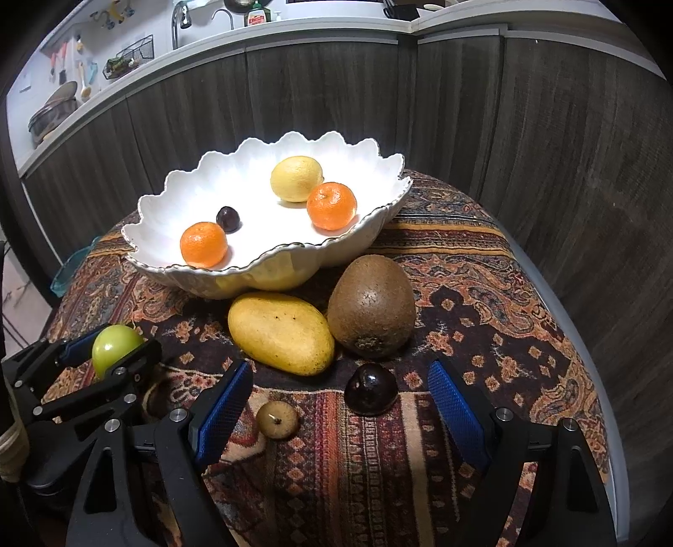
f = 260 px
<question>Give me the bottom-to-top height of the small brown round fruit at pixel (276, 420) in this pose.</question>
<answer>0.7 in</answer>
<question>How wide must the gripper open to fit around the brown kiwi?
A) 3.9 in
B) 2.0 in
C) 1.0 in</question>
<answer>B)</answer>
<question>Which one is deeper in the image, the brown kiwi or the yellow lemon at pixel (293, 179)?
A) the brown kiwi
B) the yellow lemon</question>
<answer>B)</answer>
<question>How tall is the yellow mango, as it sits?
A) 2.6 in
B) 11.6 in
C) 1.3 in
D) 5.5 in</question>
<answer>C)</answer>
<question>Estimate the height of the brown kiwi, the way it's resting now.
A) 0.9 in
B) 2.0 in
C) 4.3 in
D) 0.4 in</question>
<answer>B)</answer>
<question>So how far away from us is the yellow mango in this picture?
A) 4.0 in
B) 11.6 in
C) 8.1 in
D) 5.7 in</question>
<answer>D)</answer>
